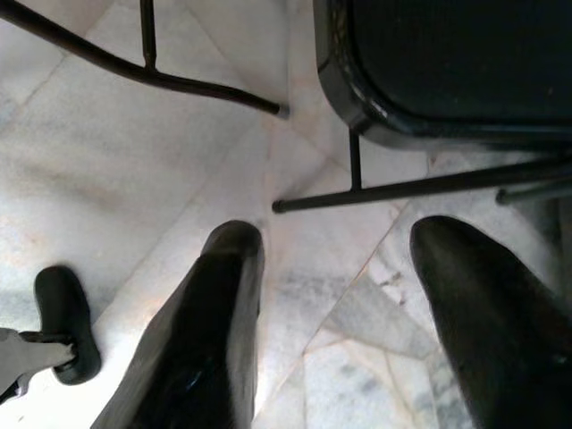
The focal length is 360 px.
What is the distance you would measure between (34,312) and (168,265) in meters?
0.22

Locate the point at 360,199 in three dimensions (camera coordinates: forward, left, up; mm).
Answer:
(479, -99, 14)

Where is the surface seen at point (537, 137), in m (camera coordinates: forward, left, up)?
(0.264, -0.185, 0.054)

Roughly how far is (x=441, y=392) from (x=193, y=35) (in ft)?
2.58

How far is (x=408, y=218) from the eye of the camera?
26.27 inches

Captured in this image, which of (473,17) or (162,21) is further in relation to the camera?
(162,21)

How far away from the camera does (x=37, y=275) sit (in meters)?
0.58

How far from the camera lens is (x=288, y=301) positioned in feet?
2.09

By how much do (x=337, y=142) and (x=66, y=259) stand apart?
49.7 centimetres

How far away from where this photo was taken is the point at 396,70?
9.30 inches

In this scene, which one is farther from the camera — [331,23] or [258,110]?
[258,110]

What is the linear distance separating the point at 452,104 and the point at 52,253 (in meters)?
0.62

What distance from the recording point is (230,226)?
3.80 inches

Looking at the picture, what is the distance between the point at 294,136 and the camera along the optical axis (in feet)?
2.10

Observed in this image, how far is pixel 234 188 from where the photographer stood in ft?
2.05

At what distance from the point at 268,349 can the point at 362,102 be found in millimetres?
506

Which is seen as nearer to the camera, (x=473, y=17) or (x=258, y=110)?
(x=473, y=17)

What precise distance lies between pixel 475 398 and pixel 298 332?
1.942ft

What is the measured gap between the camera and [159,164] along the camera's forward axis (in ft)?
2.01

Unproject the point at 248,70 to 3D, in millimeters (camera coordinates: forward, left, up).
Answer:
(633, 67, 245)

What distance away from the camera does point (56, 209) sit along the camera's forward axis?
0.59m
